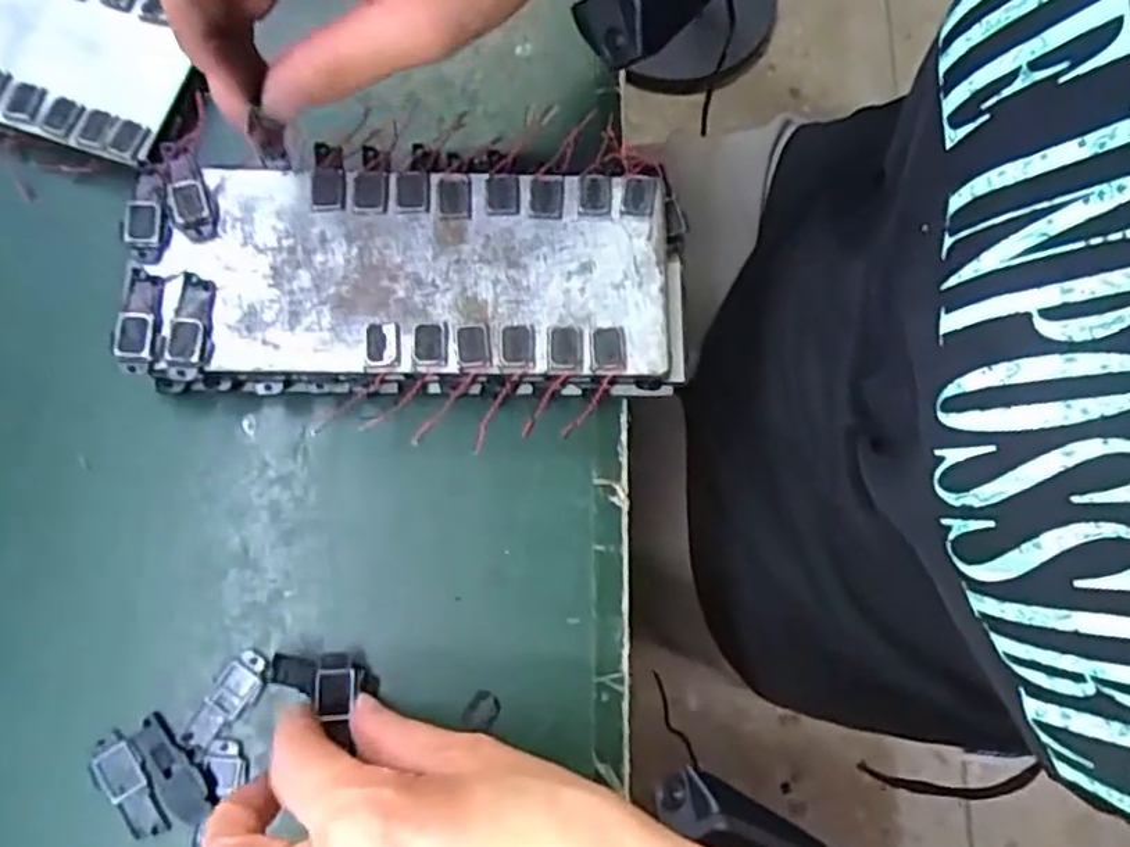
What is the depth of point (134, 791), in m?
0.288
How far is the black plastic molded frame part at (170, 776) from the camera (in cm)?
29.2
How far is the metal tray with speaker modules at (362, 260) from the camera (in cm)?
31.1
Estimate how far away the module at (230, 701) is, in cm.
29.9
